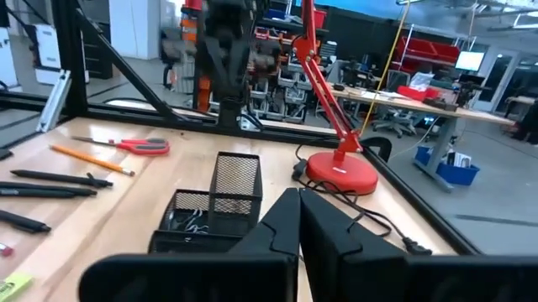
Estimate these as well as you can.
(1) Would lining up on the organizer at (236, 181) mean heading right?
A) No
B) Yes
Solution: A)
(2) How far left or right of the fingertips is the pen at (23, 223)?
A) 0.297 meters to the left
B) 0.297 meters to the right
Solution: A)
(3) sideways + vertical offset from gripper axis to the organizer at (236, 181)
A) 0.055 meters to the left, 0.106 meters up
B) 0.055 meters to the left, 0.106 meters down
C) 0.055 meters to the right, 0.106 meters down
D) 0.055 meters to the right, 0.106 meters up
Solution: B)
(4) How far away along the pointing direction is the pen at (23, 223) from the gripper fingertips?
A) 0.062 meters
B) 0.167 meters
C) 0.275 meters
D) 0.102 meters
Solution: B)
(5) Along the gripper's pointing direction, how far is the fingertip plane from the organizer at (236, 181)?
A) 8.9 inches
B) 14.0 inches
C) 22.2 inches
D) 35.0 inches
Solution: A)
